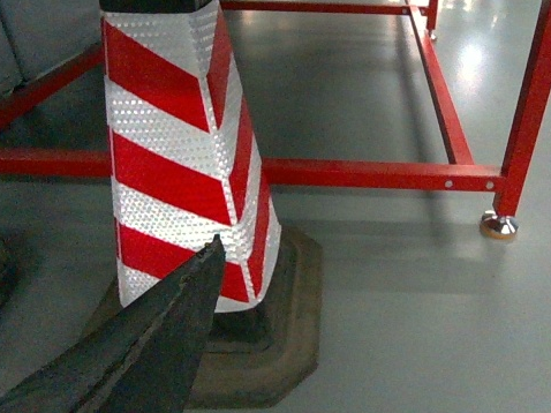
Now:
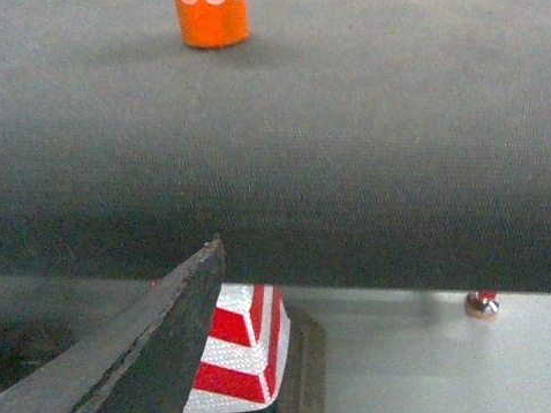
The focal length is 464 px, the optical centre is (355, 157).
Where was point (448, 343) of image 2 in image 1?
[460, 262]
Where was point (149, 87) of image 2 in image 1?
out of view
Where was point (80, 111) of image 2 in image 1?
out of view
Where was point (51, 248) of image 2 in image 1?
out of view
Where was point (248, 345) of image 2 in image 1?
[221, 217]
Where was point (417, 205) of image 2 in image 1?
out of view
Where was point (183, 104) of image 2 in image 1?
out of view
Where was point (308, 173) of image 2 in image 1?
out of view
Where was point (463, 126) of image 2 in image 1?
out of view
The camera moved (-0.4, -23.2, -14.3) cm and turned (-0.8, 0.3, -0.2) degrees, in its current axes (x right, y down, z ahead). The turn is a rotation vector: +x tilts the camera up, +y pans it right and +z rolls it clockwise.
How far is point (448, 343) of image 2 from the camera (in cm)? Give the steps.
In image 1: (460, 262)
Lens distortion: small
With the camera's turn undone = (460, 262) rotated by (0.8, -0.3, 0.2) degrees = (457, 255)
Shift in y = 255 - 343 = -88 px
Pixels from centre = 255 - 157 = 98 px
Depth = (focal length * move down - pixels from centre * move ahead) / shift = (464 * (-23.2) - 98 * (-14.3)) / (-88) = (-10764.8 - (-1401.4)) / (-88) = -9363.4 / (-88) = 106.4 cm
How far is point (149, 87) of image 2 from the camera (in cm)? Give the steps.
In image 1: out of view, so can't triangulate
Depth by eye ~ 25.5 cm
